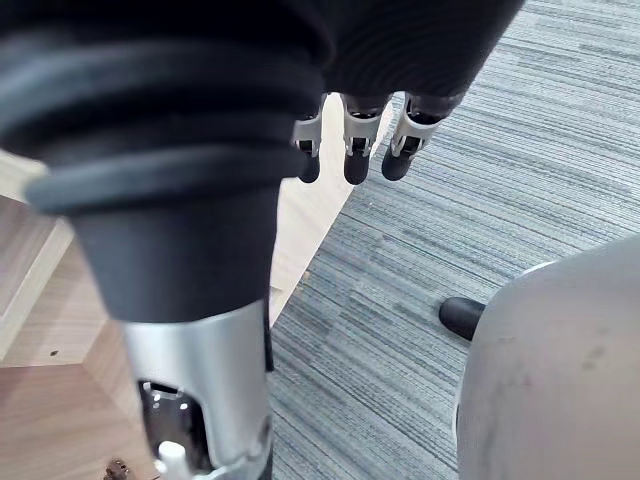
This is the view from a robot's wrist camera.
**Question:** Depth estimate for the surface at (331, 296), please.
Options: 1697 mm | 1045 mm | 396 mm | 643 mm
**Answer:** 643 mm

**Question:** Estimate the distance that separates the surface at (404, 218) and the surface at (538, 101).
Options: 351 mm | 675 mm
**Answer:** 351 mm

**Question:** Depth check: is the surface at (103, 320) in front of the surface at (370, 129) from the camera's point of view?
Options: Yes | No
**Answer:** No

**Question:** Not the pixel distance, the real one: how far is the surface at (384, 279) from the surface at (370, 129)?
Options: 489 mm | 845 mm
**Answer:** 489 mm

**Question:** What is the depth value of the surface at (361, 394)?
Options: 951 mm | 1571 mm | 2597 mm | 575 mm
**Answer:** 575 mm

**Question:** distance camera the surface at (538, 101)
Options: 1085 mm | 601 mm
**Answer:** 601 mm

